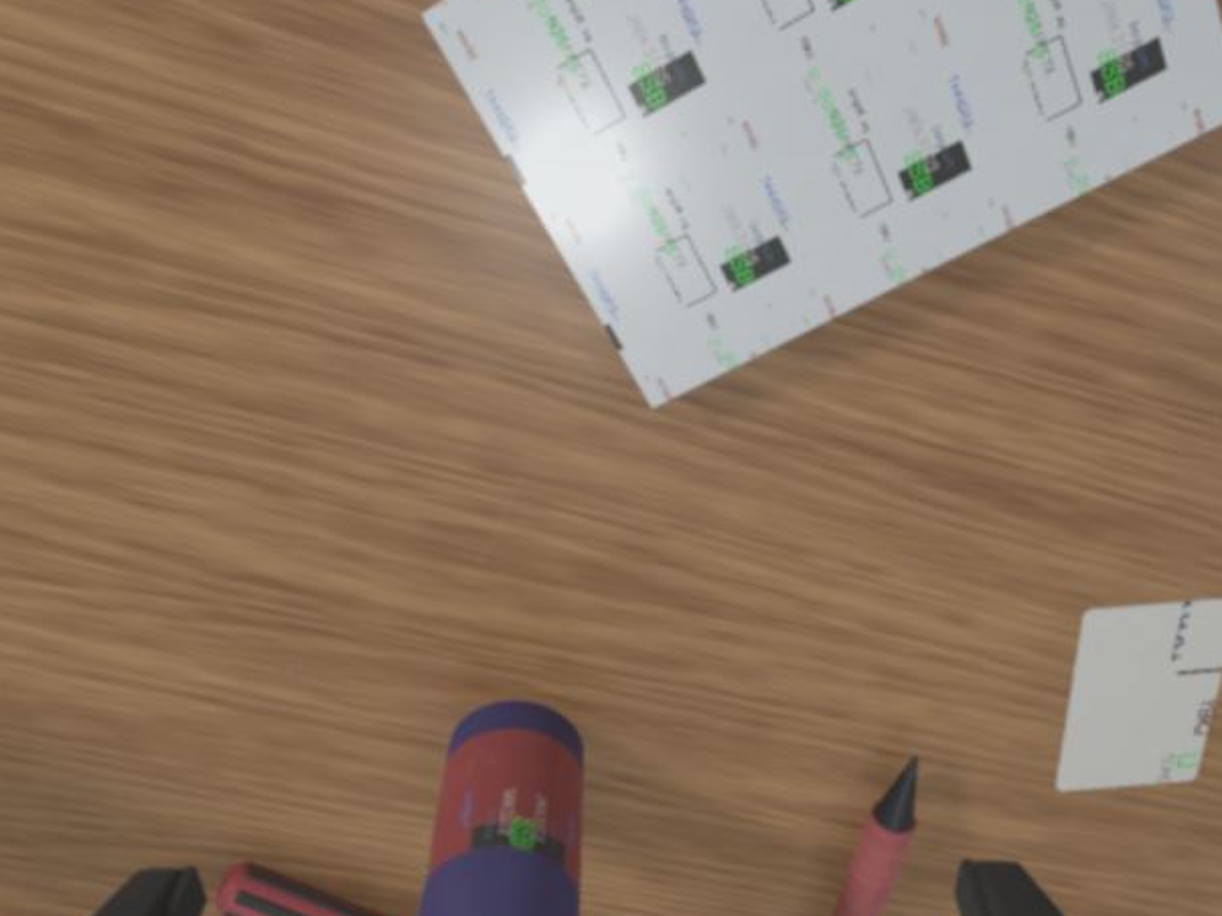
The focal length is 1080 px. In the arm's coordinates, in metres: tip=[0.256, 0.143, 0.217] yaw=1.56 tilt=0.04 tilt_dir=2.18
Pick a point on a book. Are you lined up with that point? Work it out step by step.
Book: at (815, 126)
Going straight down, the gripper lands at: (594, 350)
Gap right in the picture ≈ 0.058 m
Gap up in the picture ≈ 0.065 m
Picture right, in the arm's axes = (cos(yaw), sin(yaw)) = (cos(1.56), sin(1.56)) = (0.011, 1.000)
Picture up, in the arm's axes = (-sin(yaw), cos(yaw)) = (-1.000, 0.011)
Move = gap right × picture right + gap up × picture up = 0.058 × (0.011, 1.000) + 0.065 × (-1.000, 0.011) = (-0.064, 0.059) m
Goal = tip + move = (0.256, 0.143) + (-0.064, 0.059) = (0.192, 0.202) m
Distance to move = √((-0.064)² + 0.059²) = 0.087 m
Lined up (within 0.02 m)? 0.087 ≥ 0.02, so no
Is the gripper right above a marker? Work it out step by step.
Marker: at (870, 878)
Going straight down, the gripper lands at: (594, 350)
Gap right in the picture ≈ 0.099 m
Gap up in the picture ≈ -0.210 m
Picture right, in the arm's axes = (cos(yaw), sin(yaw)) = (cos(1.56), sin(1.56)) = (0.011, 1.000)
Picture up, in the arm's axes = (-sin(yaw), cos(yaw)) = (-1.000, 0.011)
Move = gap right × picture right + gap up × picture up = 0.099 × (0.011, 1.000) + (-0.210) × (-1.000, 0.011) = (0.211, 0.097) m
Goal = tip + move = (0.256, 0.143) + (0.211, 0.097) = (0.467, 0.240) m
Distance to move = √(0.211² + 0.097²) = 0.232 m
Lined up (within 0.02 m)? 0.232 ≥ 0.02, so no
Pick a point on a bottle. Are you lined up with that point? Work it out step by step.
Bottle: at (503, 878)
Going straight down, the gripper lands at: (594, 350)
Gap right in the picture ≈ -0.031 m
Gap up in the picture ≈ -0.132 m
Picture right, in the arm's axes = (cos(yaw), sin(yaw)) = (cos(1.56), sin(1.56)) = (0.011, 1.000)
Picture up, in the arm's axes = (-sin(yaw), cos(yaw)) = (-1.000, 0.011)
Move = gap right × picture right + gap up × picture up = -0.031 × (0.011, 1.000) + (-0.132) × (-1.000, 0.011) = (0.132, -0.032) m
Goal = tip + move = (0.256, 0.143) + (0.132, -0.032) = (0.388, 0.111) m
Distance to move = √(0.132² + (-0.032)²) = 0.136 m
Lined up (within 0.02 m)? 0.136 ≥ 0.02, so no
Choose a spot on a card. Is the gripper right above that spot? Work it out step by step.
Card: at (1143, 692)
Going straight down, the gripper lands at: (594, 350)
Gap right in the picture ≈ 0.194 m
Gap up in the picture ≈ -0.135 m
Picture right, in the arm's axes = (cos(yaw), sin(yaw)) = (cos(1.56), sin(1.56)) = (0.011, 1.000)
Picture up, in the arm's axes = (-sin(yaw), cos(yaw)) = (-1.000, 0.011)
Move = gap right × picture right + gap up × picture up = 0.194 × (0.011, 1.000) + (-0.135) × (-1.000, 0.011) = (0.137, 0.193) m
Goal = tip + move = (0.256, 0.143) + (0.137, 0.193) = (0.393, 0.336) m
Distance to move = √(0.137² + 0.193²) = 0.237 m
Lined up (within 0.02 m)? 0.237 ≥ 0.02, so no
